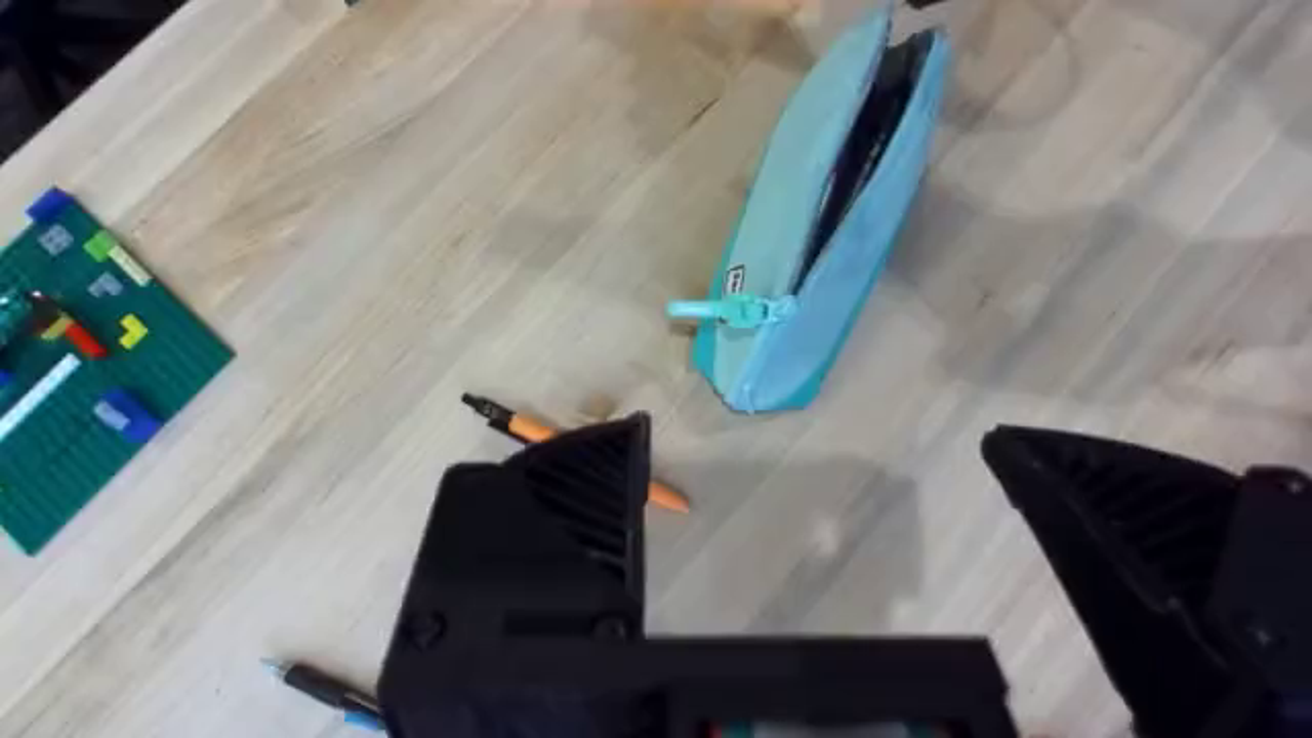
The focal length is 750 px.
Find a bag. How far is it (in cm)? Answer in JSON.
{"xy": [845, 156], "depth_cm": 37.9}
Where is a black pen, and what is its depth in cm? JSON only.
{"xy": [302, 677], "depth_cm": 40.9}
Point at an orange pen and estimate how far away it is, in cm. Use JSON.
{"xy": [513, 427], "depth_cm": 43.2}
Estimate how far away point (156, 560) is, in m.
0.427
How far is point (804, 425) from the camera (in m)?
0.438
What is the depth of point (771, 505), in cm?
42.9
